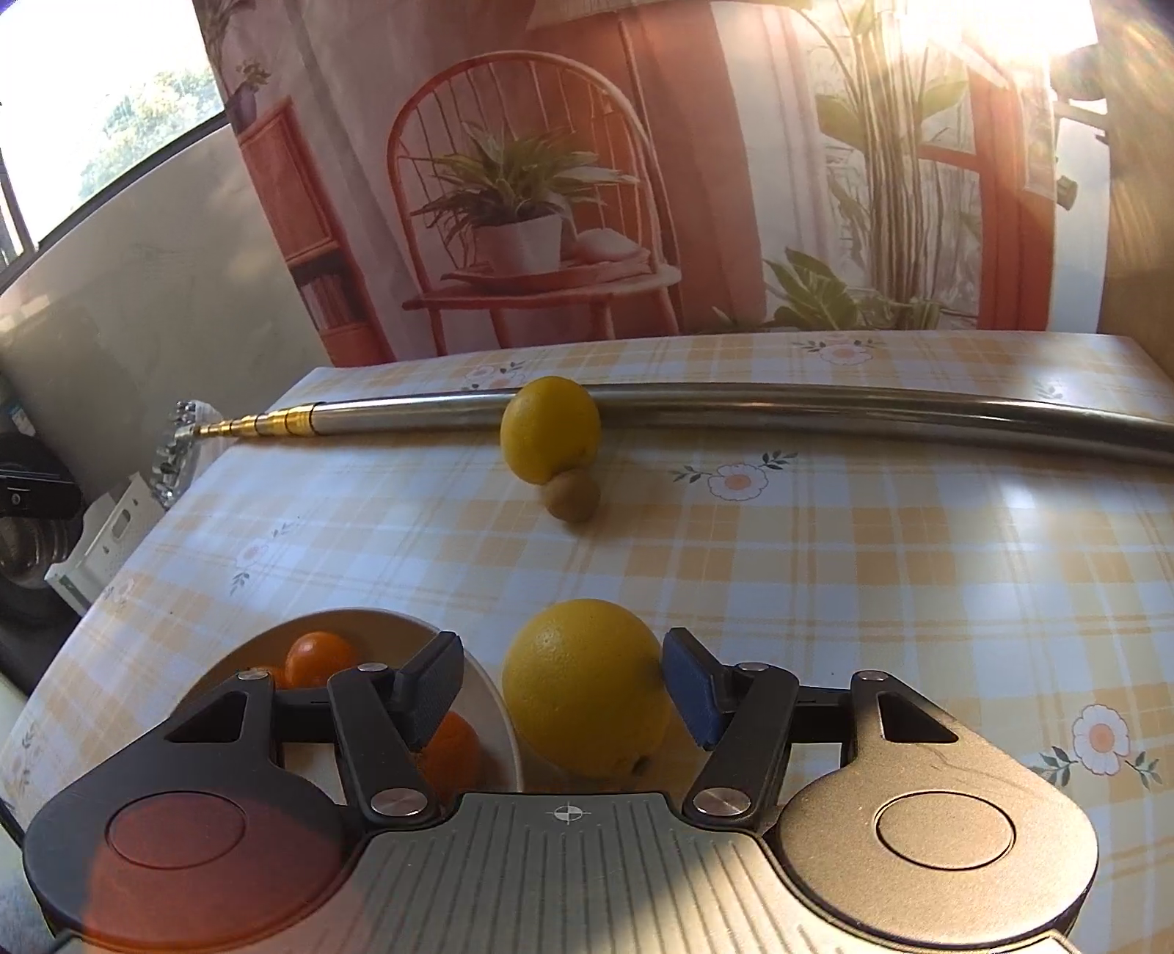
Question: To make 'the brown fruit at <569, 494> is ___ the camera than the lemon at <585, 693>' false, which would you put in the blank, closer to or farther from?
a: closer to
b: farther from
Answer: a: closer to

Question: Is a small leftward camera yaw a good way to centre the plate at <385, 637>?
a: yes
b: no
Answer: a: yes

